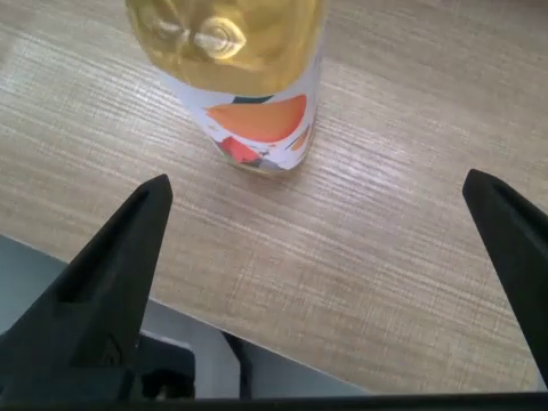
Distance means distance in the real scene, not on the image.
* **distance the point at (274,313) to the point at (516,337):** 14.8 cm
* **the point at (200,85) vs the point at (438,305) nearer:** The point at (200,85)
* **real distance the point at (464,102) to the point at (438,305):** 13.5 cm
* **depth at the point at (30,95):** 26.2 cm
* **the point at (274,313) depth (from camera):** 23.0 cm
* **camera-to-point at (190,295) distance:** 23.6 cm
